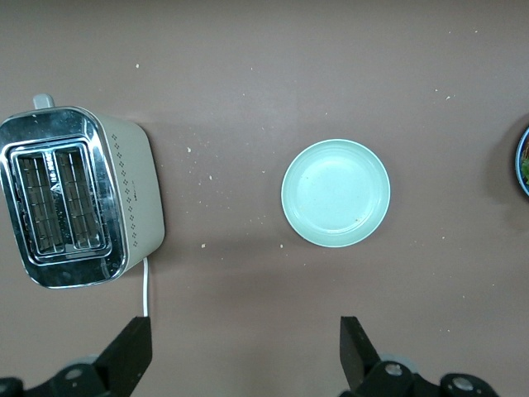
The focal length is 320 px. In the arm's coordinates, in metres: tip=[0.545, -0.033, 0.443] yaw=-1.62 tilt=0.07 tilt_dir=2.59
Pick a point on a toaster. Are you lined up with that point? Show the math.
Toaster: at (79, 182)
Spot straight below the gripper: (269, 199)
Error right in the picture: about -0.267 m
Error up in the picture: about 0.052 m
Picture right, in the arm's axes = (cos(yaw), sin(yaw)) = (cos(-1.62), sin(-1.62)) = (-0.049, -0.999)
Picture up, in the arm's axes = (-sin(yaw), cos(yaw)) = (0.999, -0.049)
Move = error right * picture right + error up * picture up = -0.267 * (-0.049, -0.999) + 0.052 * (0.999, -0.049) = (0.065, 0.264) m
New position = tip + move = (0.545, -0.033) + (0.065, 0.264) = (0.610, 0.231) m
Distance to move = sqrt(0.065^2 + 0.264^2) = 0.272 m
Lined up (within 0.02 m)? 0.272 >= 0.02, so no
